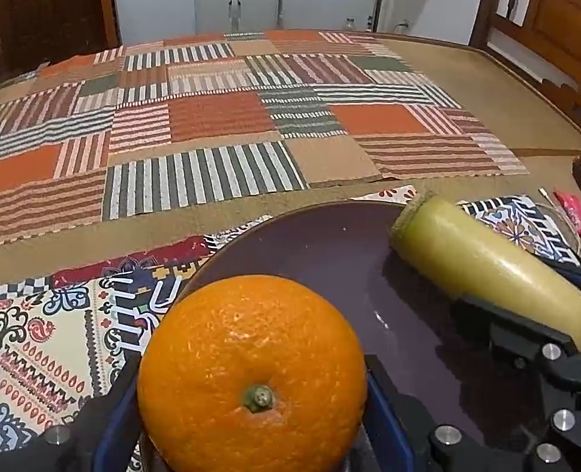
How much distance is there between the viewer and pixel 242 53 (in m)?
0.885

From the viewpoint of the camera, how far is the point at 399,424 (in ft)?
0.251

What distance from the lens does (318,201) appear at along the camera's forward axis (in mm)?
503

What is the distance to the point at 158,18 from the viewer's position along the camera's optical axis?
1.556 metres

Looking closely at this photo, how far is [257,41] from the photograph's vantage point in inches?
37.94

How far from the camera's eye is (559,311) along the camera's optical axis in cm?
10.9

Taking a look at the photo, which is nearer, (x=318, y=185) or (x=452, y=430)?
(x=452, y=430)

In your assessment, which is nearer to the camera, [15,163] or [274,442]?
[274,442]

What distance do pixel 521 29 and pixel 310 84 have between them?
1028 mm

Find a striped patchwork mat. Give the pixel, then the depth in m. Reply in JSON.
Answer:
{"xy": [206, 127], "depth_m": 0.615}

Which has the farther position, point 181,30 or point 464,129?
point 181,30

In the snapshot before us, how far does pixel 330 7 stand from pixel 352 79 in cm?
132.3

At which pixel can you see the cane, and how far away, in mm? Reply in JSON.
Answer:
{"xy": [494, 271], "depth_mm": 127}

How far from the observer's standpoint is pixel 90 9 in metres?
1.771

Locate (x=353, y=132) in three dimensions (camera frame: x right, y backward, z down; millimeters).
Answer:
(114, -639, -186)

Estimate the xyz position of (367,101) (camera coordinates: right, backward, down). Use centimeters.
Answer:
(16.7, -73.6, -28.5)

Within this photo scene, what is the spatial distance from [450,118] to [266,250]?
2.427 feet

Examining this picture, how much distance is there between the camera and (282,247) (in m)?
0.166

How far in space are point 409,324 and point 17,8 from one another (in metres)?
2.714
